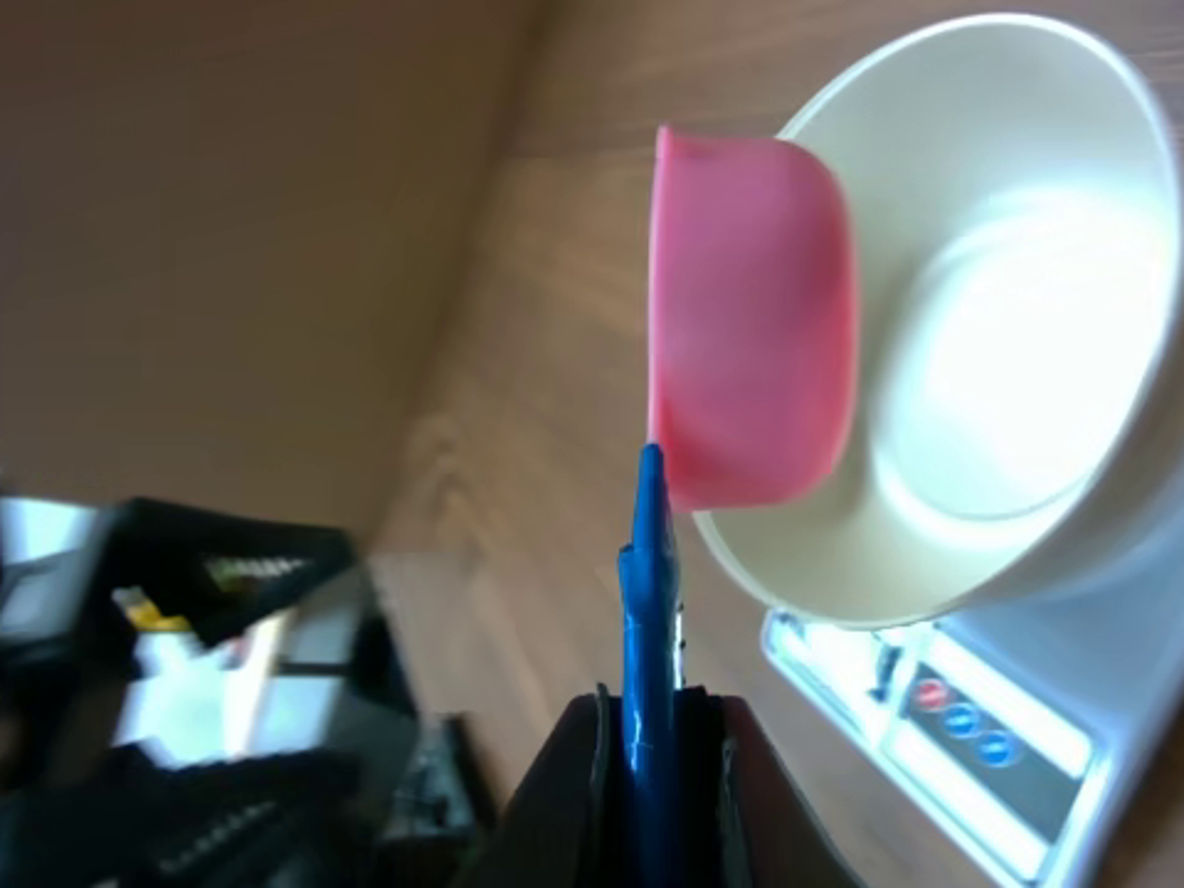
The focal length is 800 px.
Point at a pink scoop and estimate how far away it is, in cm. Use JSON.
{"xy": [753, 250], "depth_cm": 12.9}
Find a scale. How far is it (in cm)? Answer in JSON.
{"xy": [1005, 704], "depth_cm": 25.0}
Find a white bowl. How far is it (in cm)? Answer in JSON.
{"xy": [987, 134], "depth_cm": 23.4}
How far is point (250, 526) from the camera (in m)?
0.29
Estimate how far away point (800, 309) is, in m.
0.13
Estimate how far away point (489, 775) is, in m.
0.61
